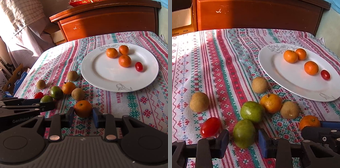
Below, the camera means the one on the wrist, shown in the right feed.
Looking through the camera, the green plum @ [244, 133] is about 6 inches away.
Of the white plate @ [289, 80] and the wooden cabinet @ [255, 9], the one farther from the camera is the wooden cabinet.
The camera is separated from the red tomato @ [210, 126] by 6 inches.
